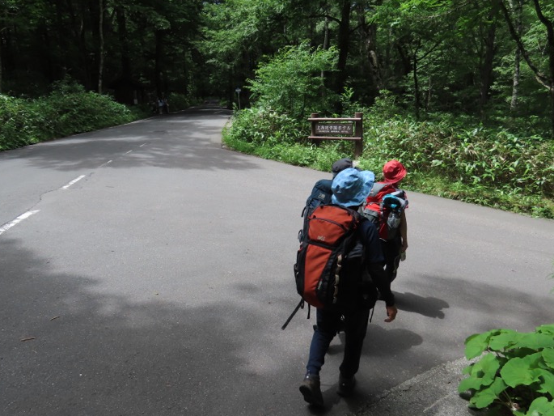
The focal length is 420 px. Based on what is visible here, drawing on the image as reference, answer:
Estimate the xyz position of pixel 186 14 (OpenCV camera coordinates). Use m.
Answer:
(-8.57, -18.22, 39.86)

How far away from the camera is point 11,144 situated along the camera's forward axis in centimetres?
1540

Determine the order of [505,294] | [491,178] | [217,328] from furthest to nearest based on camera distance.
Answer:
[491,178] → [505,294] → [217,328]

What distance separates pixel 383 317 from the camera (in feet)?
14.0

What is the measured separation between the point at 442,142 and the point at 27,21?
90.9 ft

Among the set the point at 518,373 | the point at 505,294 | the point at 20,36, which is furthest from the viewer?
the point at 20,36

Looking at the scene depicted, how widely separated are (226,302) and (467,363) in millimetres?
2277

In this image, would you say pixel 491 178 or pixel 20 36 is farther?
pixel 20 36

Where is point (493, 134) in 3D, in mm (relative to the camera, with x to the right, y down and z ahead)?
(5376, -1814, 10534)

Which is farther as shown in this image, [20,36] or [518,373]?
[20,36]

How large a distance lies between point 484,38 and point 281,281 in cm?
2274

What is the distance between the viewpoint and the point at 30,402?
2.77 metres

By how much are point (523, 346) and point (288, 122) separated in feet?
45.6

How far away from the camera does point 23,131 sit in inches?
661

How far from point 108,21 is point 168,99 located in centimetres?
1249

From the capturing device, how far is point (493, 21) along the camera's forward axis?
12.1 metres

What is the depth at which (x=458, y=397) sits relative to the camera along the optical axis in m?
3.01

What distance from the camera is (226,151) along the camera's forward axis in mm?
15708

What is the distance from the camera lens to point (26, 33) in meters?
32.8

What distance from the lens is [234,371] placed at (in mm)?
3222

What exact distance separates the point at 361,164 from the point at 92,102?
19.2m

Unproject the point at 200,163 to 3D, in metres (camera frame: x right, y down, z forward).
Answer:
(-2.39, -1.39, 13.07)

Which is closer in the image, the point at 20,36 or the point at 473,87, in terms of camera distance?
the point at 473,87
